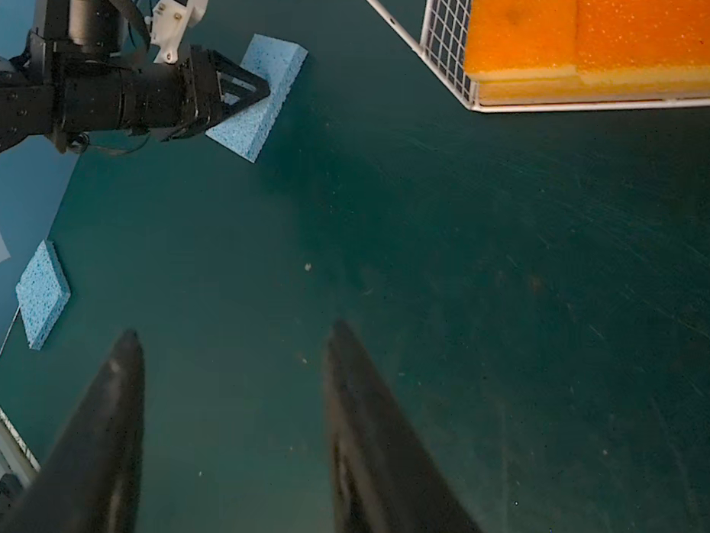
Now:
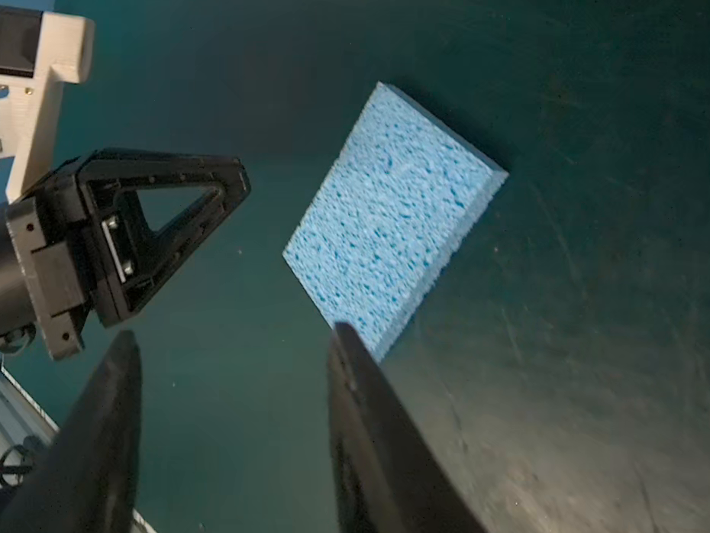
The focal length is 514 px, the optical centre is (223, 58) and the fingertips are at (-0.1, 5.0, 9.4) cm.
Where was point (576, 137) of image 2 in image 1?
[706, 370]
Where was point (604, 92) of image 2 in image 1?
out of view
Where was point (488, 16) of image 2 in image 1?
[623, 221]
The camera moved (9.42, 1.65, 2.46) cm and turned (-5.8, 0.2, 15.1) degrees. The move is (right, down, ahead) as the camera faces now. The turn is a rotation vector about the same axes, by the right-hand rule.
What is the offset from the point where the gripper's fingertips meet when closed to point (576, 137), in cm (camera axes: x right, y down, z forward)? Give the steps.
Same point in image 1: (706, 370)
Lens distortion: small
Without the rotation = (706, 370) rotated by (5.8, -0.2, -15.1) degrees = (738, 175)
Disparity in x = 738 − 576 = 162 px
Pixels from centre = 738 − 223 = 515 px
Depth = (focal length × move right − pixels from centre × move ahead) / disparity = (514 × 9.42 − 515 × 2.46) / 162 = (4841.88 − 1266.9) / 162 = 3574.98 / 162 = 22.1 cm
Right of the camera ≈ 15.2 cm
Down from the camera ≈ 3.2 cm
Offset = (right, down, depth) − fingertips = (15.2, 3.2, 22.1) − (-0.1, 5.0, 9.4) = (15.3, -1.8, 12.7) cm
If I closed now, would that point be between the fingertips? no
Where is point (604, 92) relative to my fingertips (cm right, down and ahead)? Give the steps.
Same point in image 1: out of view, so can't triangulate
Depth ≈ 21.9 cm
Right of the camera = (x − centre x) × depth / focal length = (604 − 223) × 21.9 / 514 = 16.2 cm
Down from the camera = (y − centre y) × depth / focal length = (92 − 58) × 21.9 / 514 = 1.4 cm
Offset = (right, down, depth) − fingertips = (16.2, 1.4, 21.9) − (-0.1, 5.0, 9.4) = (16.3, -3.6, 12.5) cm
If I closed now, would that point be between the fingertips? no
